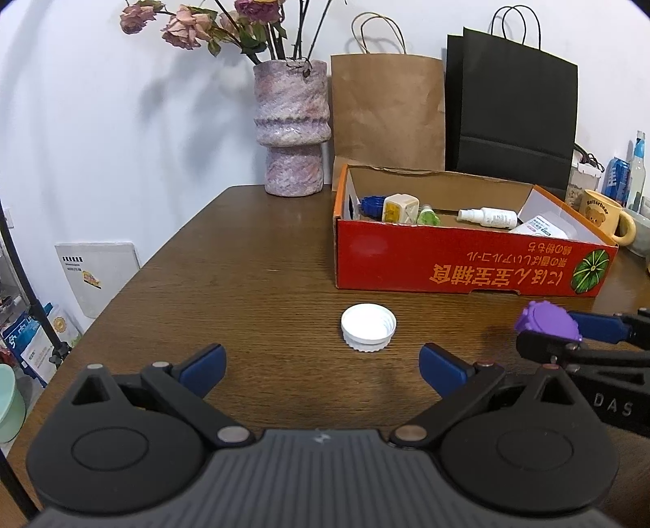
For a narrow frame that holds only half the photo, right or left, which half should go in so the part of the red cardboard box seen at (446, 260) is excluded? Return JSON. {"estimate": "left"}
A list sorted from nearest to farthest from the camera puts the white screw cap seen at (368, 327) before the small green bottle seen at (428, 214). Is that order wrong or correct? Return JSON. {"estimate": "correct"}
